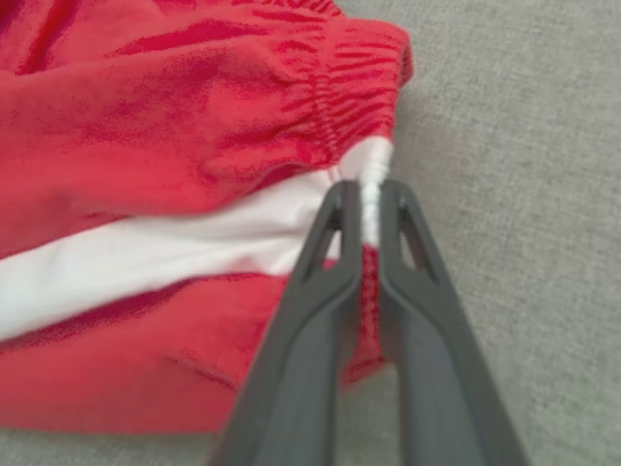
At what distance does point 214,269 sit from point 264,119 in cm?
3.7

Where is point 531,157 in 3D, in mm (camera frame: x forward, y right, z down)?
(151, 63, -21)

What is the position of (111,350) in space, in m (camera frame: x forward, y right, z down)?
(0.137, -0.045, 0.026)

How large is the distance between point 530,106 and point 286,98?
0.262ft

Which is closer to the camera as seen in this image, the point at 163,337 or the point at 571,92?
the point at 163,337

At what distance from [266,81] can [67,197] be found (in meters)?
0.056

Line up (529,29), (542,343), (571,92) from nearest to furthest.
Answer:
(542,343)
(571,92)
(529,29)

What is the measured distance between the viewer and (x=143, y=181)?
0.140 meters

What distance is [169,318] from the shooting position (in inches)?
5.26

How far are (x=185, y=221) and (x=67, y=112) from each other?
0.140 ft

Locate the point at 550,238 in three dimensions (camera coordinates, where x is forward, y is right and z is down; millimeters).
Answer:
(138, 62, 2)

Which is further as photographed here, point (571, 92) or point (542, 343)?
point (571, 92)

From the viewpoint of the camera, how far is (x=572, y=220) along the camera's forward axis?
0.139 metres

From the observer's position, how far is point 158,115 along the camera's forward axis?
141 mm

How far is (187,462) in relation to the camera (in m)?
0.137

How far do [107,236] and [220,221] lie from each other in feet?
0.097

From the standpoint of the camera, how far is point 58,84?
145 millimetres

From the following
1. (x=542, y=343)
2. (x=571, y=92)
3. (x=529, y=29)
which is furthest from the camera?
(x=529, y=29)

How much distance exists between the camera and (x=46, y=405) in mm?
143

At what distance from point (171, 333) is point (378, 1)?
0.478 ft

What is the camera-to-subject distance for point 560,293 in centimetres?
13.1

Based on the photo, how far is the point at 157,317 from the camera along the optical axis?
5.34 inches
